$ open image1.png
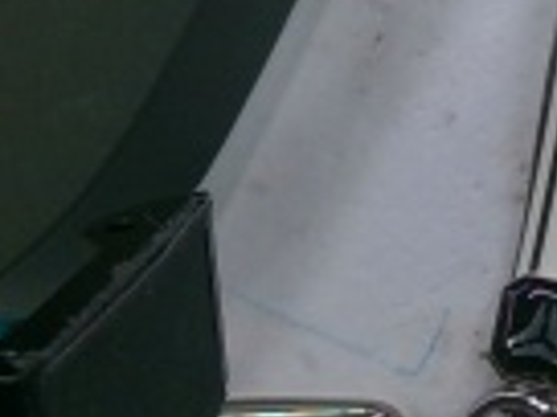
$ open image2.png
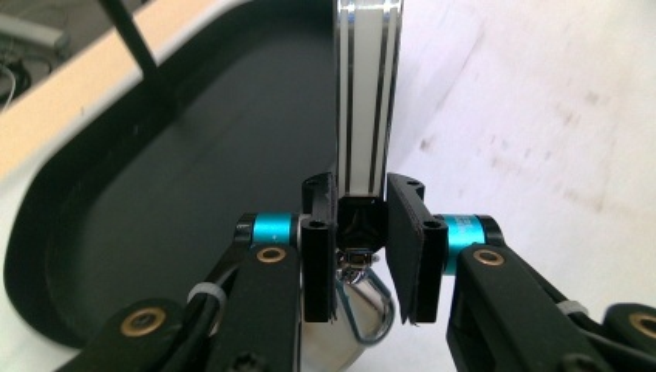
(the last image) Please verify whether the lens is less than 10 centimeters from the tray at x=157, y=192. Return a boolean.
False

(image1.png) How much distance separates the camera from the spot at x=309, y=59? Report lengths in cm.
16.9 centimeters.

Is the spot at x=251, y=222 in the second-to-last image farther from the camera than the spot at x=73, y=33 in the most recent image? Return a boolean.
False

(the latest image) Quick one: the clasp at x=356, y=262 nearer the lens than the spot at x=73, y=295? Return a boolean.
True

